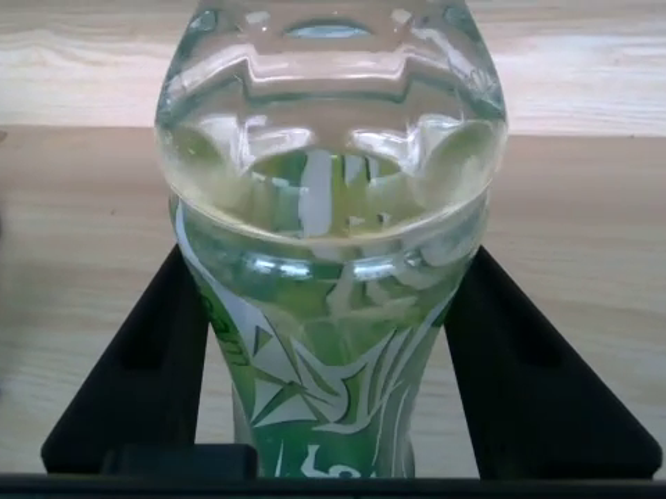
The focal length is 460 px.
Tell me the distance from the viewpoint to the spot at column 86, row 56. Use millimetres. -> 463 millimetres.
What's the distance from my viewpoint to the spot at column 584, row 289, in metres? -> 0.300 metres.
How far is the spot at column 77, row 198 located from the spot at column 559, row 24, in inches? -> 17.1 inches.
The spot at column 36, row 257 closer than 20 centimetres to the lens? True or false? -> False.
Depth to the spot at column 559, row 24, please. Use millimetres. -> 383 millimetres.
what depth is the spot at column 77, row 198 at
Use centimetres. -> 39.7 centimetres.
